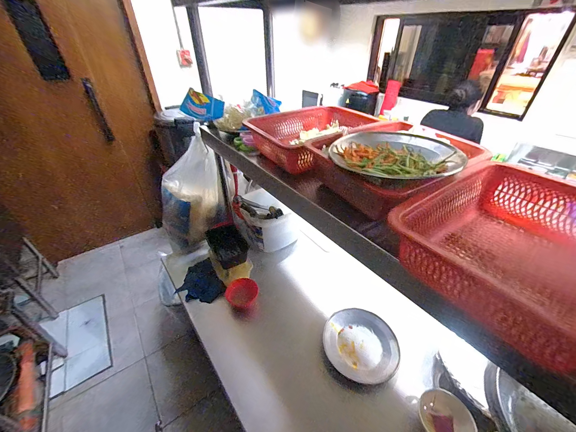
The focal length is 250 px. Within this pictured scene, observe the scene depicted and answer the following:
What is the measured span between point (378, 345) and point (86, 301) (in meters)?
2.026

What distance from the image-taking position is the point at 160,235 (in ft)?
7.170

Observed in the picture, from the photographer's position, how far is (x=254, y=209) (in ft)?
2.772

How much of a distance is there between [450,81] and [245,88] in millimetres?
1982

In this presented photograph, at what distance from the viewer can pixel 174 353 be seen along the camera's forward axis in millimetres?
1465

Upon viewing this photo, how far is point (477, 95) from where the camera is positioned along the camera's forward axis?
146.6 cm

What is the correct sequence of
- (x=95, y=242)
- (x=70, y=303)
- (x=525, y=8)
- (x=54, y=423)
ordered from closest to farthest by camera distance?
1. (x=54, y=423)
2. (x=525, y=8)
3. (x=70, y=303)
4. (x=95, y=242)

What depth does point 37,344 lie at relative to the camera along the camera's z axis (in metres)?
1.325

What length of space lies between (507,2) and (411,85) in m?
0.799

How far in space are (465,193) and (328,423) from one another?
23.31 inches

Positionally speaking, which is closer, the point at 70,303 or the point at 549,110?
the point at 549,110

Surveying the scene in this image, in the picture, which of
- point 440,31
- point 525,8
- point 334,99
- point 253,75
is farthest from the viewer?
point 334,99

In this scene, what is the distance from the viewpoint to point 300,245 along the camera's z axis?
1033mm

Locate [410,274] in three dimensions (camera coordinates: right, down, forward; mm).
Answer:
(176, 85, 357)

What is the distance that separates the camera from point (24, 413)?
101.3 cm

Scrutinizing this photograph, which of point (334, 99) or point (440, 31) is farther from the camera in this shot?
point (334, 99)

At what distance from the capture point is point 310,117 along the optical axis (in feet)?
2.267

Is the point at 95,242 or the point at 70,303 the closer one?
the point at 70,303

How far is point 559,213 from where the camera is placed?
37.0 cm

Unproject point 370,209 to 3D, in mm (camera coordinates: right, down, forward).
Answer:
(131, -11, 394)

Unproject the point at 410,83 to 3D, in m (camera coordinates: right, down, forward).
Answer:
(1.108, -1.198, 2.231)

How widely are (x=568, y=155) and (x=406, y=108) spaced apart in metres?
1.067

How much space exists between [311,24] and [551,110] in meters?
1.876
